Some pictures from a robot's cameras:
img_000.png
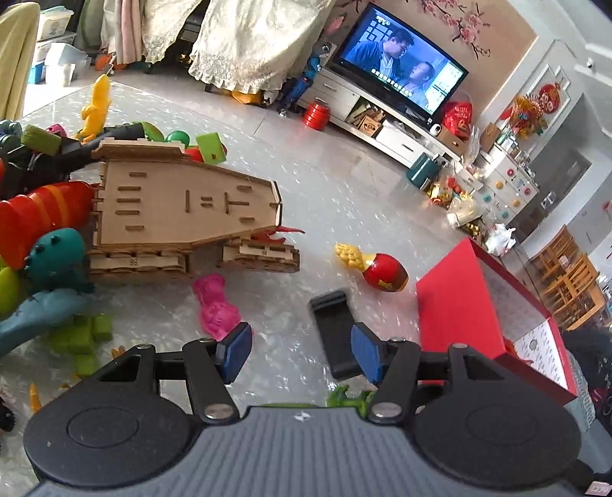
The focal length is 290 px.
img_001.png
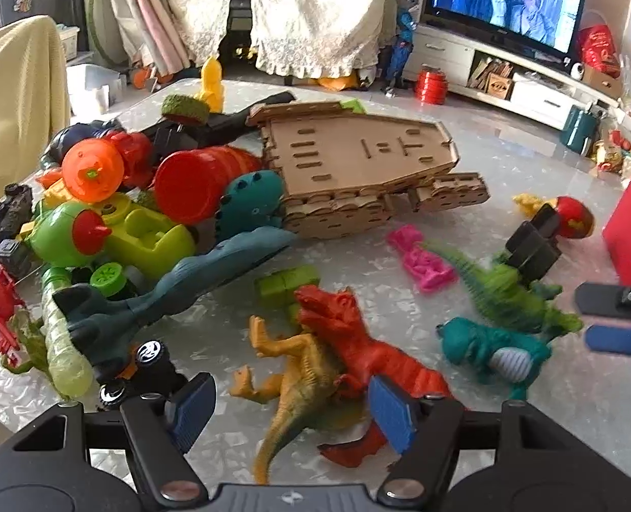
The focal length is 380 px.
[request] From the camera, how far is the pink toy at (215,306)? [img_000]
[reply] The pink toy at (215,306) sits about 220 mm away.
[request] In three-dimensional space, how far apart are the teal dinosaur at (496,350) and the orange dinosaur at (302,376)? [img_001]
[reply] 112 mm or so.
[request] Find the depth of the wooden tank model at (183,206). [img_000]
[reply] Close to 214 mm.
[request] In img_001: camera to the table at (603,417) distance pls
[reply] That's 192 mm.
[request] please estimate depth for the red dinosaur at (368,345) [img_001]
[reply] Around 185 mm.
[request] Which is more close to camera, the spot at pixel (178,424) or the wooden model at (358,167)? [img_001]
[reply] The spot at pixel (178,424), by the look of it.
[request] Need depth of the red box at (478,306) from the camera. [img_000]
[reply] The depth is 250 mm.
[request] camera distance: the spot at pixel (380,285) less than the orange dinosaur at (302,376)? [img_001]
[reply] No.
